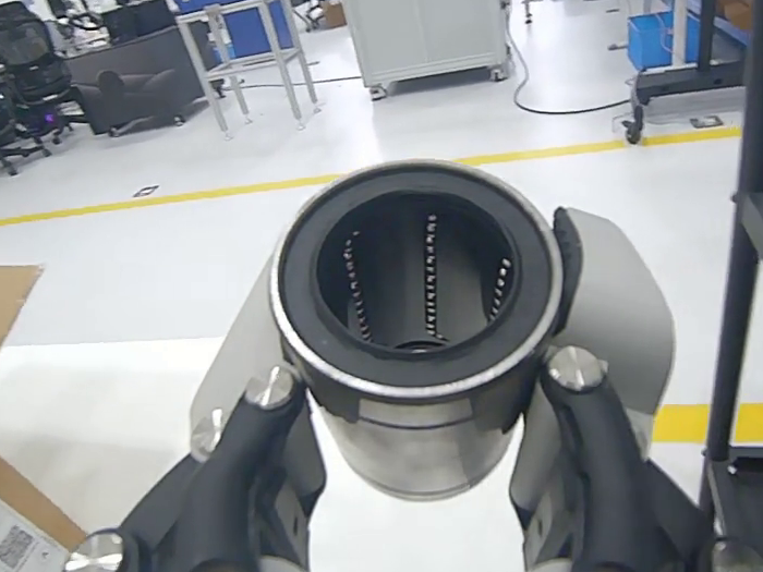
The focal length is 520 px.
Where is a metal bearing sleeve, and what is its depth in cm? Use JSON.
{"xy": [420, 406], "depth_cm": 8.0}
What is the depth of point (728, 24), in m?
2.505
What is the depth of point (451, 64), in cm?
312.7
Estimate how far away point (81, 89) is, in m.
3.599
